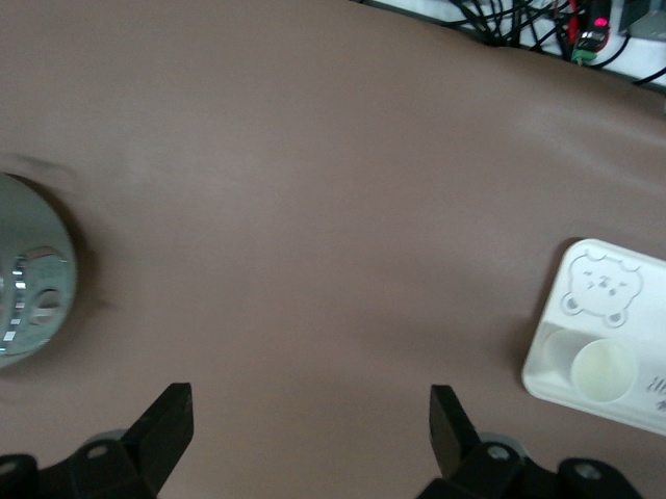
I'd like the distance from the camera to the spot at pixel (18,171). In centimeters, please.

~50.8 centimeters

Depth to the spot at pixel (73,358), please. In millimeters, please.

~529 millimeters

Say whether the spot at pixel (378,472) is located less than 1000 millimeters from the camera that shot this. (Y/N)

Y

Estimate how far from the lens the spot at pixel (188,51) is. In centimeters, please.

~50.0 centimeters

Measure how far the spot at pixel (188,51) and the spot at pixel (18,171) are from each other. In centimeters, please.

~26.5 centimeters

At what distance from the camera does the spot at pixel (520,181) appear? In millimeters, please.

~521 millimeters

